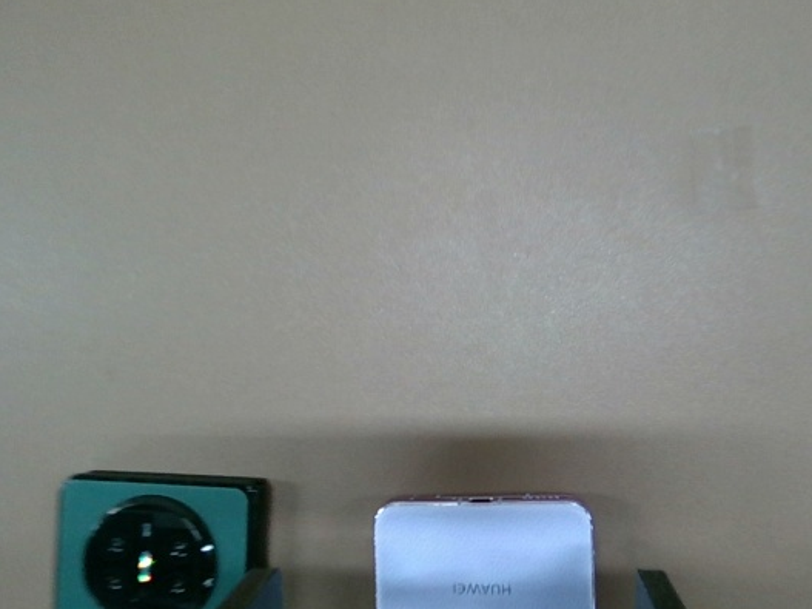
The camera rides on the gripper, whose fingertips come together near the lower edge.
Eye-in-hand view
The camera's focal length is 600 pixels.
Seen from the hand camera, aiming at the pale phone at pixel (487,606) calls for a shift down.
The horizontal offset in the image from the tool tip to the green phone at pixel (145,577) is 4 inches to the left.
